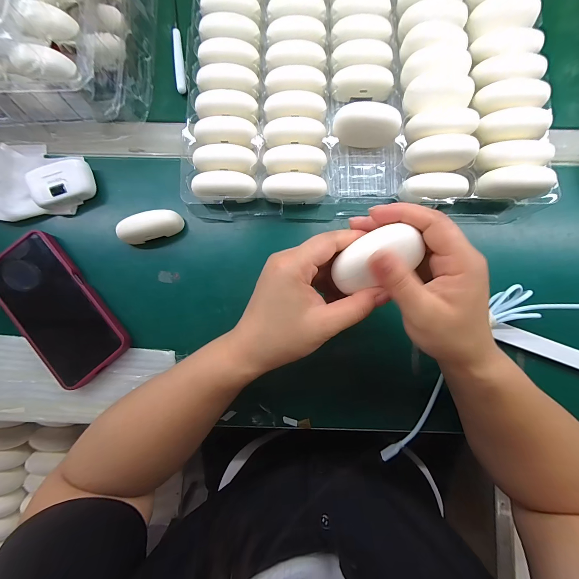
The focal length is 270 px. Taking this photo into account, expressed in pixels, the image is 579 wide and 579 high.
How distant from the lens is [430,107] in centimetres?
27.7

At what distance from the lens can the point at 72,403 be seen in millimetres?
286

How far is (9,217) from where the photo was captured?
0.949ft

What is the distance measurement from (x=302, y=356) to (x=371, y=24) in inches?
14.67

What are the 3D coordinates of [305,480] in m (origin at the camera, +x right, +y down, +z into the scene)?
(0.015, 0.177, 0.248)

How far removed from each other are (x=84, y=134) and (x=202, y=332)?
26.5cm

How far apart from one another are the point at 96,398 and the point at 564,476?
44.5cm

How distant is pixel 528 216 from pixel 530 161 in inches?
2.48

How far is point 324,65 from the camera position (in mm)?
297

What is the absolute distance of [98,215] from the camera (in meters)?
0.308

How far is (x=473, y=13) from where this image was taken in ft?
0.943

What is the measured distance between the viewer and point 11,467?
1.297 feet

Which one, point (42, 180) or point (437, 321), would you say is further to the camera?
point (42, 180)

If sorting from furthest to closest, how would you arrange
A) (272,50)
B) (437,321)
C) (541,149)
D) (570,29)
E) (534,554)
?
(570,29)
(272,50)
(541,149)
(534,554)
(437,321)

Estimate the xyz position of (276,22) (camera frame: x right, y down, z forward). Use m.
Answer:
(-0.015, -0.297, 0.296)

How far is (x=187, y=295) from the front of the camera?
0.970ft

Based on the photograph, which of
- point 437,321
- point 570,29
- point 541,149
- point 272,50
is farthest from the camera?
point 570,29

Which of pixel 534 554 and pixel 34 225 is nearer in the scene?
pixel 534 554

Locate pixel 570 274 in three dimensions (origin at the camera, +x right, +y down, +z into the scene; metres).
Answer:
(0.308, -0.016, 0.292)

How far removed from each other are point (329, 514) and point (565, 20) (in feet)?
2.421

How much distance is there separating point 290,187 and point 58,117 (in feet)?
0.794

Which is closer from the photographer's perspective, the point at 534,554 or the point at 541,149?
the point at 534,554

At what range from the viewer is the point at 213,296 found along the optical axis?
296 millimetres
